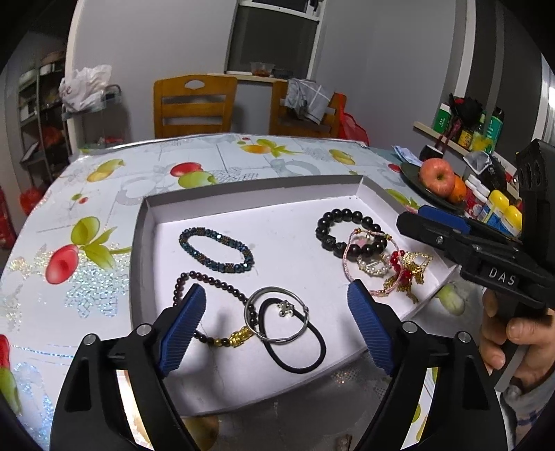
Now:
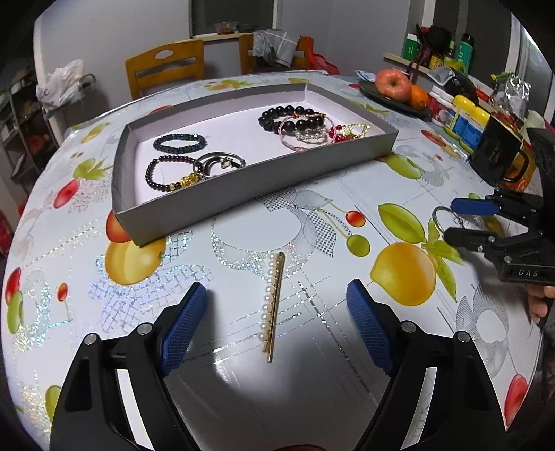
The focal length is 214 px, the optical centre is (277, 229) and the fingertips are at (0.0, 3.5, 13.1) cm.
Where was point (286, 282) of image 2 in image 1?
out of view
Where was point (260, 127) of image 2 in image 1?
[317, 241]
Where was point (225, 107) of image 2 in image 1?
[272, 197]
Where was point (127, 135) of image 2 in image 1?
[145, 214]
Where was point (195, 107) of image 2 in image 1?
[237, 192]
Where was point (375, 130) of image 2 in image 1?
[439, 264]
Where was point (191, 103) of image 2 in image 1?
[233, 186]
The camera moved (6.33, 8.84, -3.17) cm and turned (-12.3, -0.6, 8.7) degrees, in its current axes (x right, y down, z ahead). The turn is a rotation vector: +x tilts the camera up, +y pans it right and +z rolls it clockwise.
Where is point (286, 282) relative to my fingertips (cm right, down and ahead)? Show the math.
Same point in image 1: out of view, so can't triangulate
Depth ≈ 12.9 cm
Right of the camera = (x - centre x) · depth / focal length = (286 - 277) · 12.9 / 214 = 0.5 cm
Down from the camera = (y - centre y) · depth / focal length = (282 - 229) · 12.9 / 214 = 3.2 cm
Offset = (right, down, depth) - fingertips = (0.5, 3.2, 12.9) - (0.0, 3.5, 13.1) = (0.5, -0.3, -0.2) cm
Between the fingers? yes
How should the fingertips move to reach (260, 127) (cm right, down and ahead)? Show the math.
Same point in image 1: (317, 241)
Lens distortion: too large to triangulate
Depth ≈ 25.1 cm
Right of the camera ≈ -2.2 cm
Down from the camera ≈ -13.0 cm
Offset = (right, down, depth) - fingertips = (-2.2, -13.0, 25.1) - (0.0, 3.5, 13.1) = (-2.2, -16.5, 12.0) cm
Between the fingers? no
